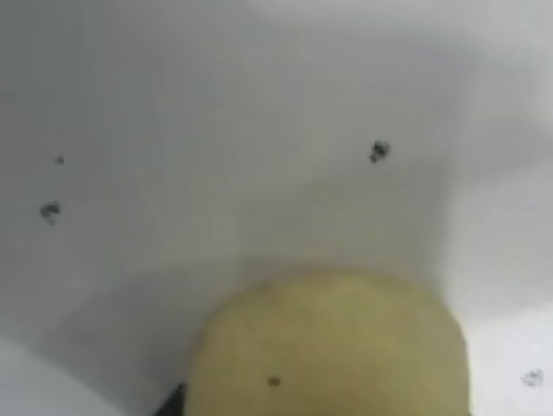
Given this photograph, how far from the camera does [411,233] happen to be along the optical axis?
115 millimetres

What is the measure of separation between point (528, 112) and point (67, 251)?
0.216ft

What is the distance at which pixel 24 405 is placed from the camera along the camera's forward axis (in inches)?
4.90

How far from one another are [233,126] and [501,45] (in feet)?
0.121

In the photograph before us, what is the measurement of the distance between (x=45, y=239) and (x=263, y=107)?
3.5 cm

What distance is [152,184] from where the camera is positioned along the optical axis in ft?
0.368

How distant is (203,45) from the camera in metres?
0.109

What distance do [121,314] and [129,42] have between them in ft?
0.126

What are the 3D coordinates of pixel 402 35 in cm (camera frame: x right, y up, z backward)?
(1.7, 2.3, -10.8)

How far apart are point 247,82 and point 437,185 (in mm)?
30

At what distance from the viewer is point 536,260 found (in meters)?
0.116

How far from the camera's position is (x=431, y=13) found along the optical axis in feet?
0.350

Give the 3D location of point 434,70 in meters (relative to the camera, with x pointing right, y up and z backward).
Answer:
(0.021, 0.018, -0.109)

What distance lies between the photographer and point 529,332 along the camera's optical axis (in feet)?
0.389

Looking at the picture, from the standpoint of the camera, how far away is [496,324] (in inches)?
4.64

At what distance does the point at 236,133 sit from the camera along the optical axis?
111 mm

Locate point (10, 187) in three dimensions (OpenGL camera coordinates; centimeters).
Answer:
(-3.6, 0.3, -11.2)
